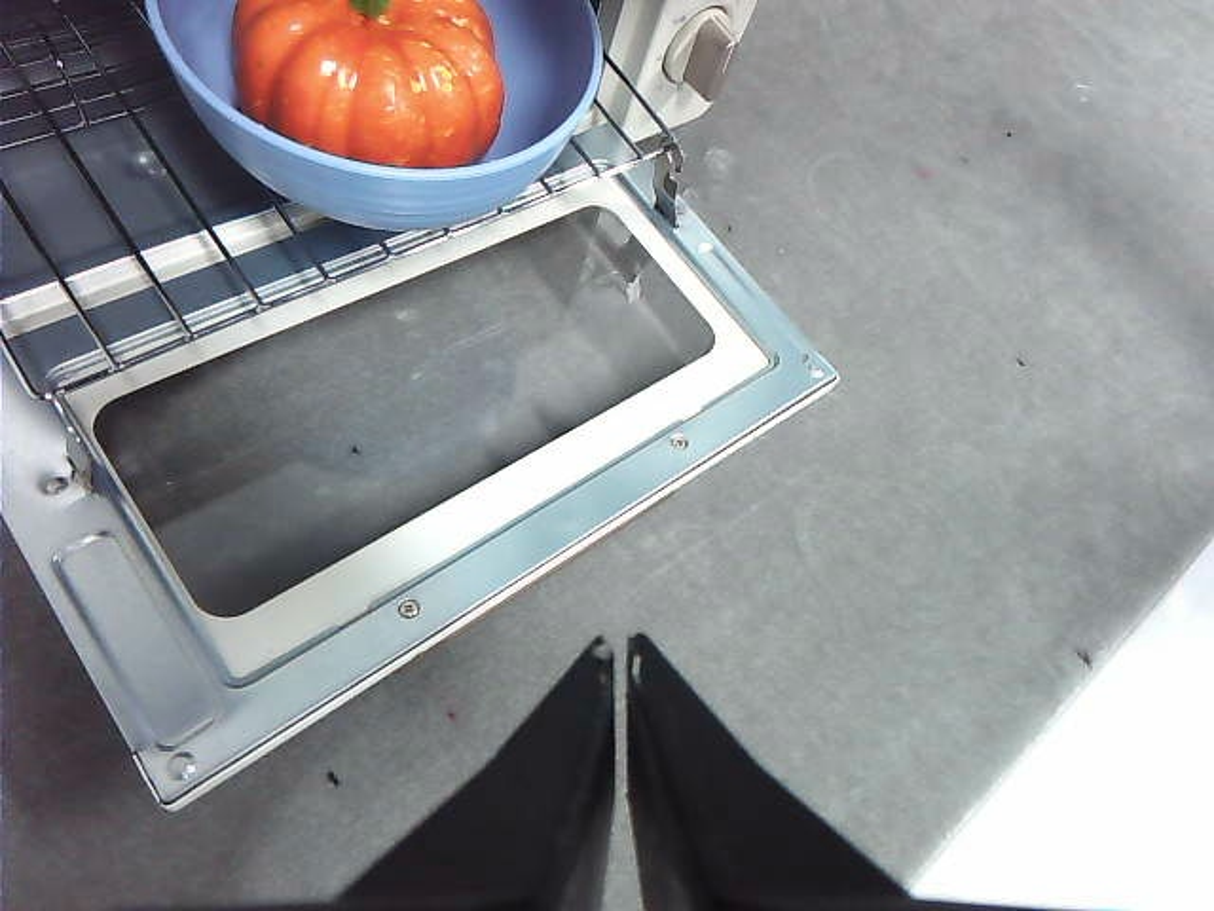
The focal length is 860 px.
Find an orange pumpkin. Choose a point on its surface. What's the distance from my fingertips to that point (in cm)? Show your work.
Where the fingertips would meet: pixel (621, 630), depth ≈ 13.3 cm
Orange pumpkin: pixel (368, 80), depth ≈ 26.7 cm
Ahead = object depth - fingertip depth = 26.7 - 13.3 = 13.4 cm
Right of the fingertips ≈ -7.8 cm
Down from the fingertips ≈ -14.3 cm
Distance = √(ahead² + right² + down²) = √(13.4² + (-7.8)² + (-14.3)²) = 21.1 cm
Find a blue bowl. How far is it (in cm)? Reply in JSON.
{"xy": [551, 42], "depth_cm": 33.0}
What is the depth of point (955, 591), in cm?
39.0
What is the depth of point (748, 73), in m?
0.52
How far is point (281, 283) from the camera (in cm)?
32.7
